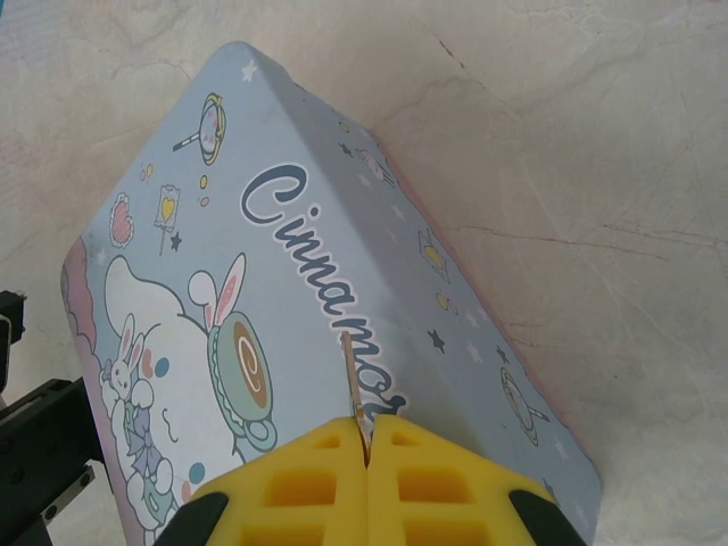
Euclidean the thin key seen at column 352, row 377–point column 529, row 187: 10.2 centimeters
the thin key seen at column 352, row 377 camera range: 9.6 centimeters
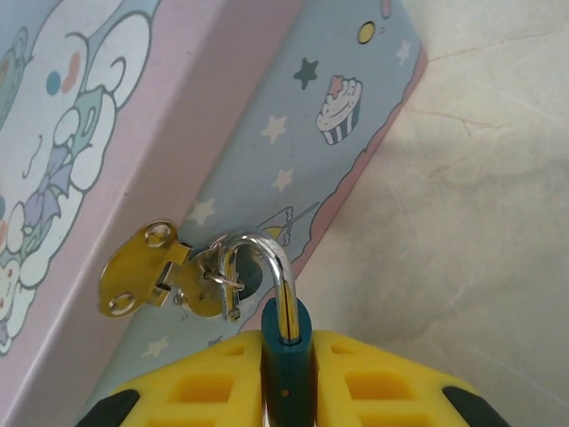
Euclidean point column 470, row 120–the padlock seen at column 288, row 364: 8.2 centimeters
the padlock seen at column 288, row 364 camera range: 7.2 centimeters
